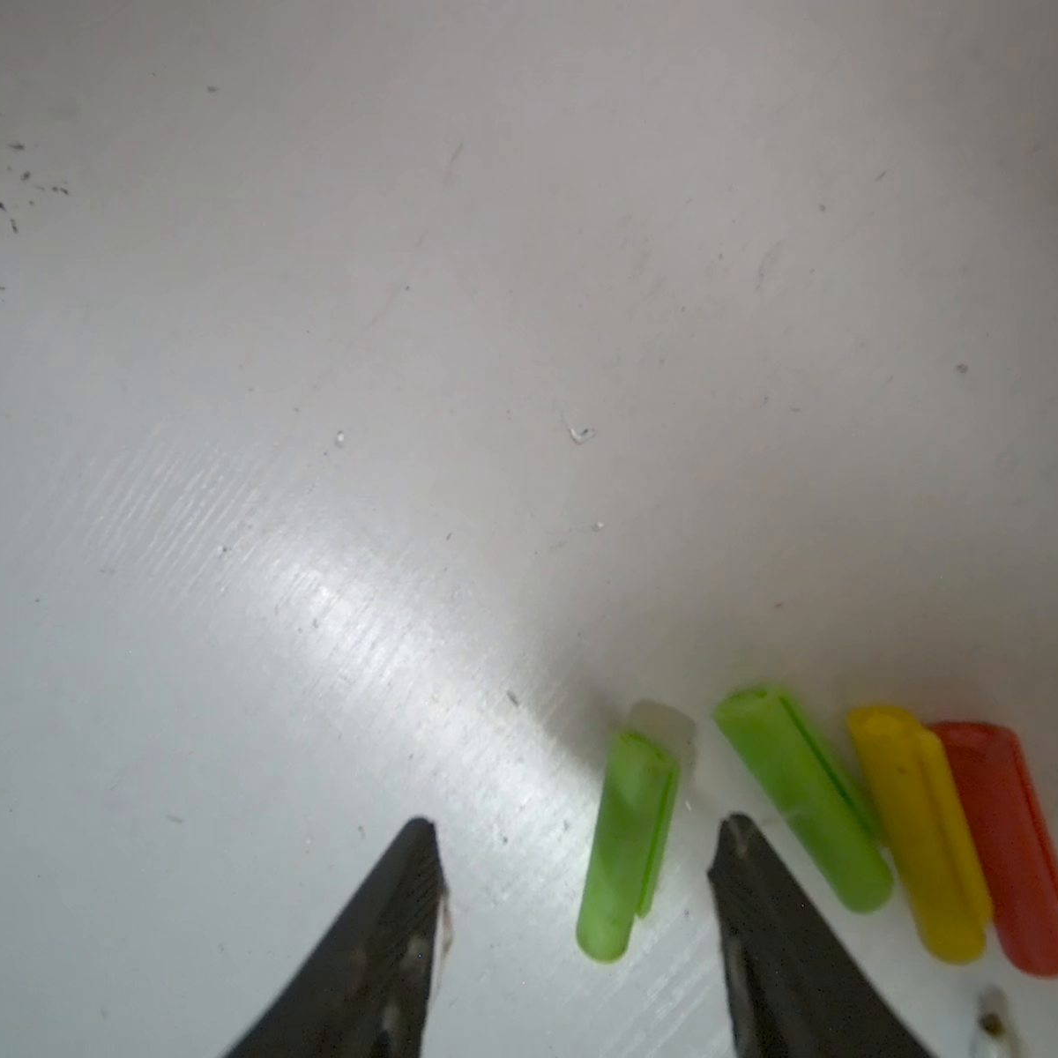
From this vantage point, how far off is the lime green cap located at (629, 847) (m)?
about 0.116m

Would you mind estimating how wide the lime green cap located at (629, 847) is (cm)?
about 1.4cm

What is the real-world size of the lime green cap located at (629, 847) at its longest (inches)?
about 1.7in

